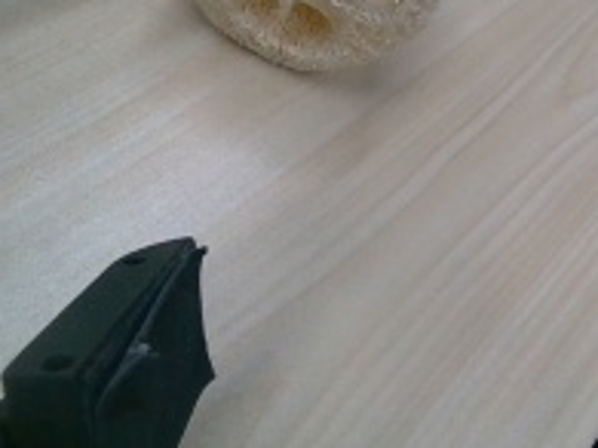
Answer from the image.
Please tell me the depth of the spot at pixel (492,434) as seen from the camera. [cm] 16.1 centimetres
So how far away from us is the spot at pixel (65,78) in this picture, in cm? 16.9 centimetres
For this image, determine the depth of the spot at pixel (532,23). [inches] 9.0 inches
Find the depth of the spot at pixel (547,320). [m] 0.180 metres
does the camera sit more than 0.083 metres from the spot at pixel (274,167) Yes
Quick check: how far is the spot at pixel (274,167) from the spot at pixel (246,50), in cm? 3.6 centimetres
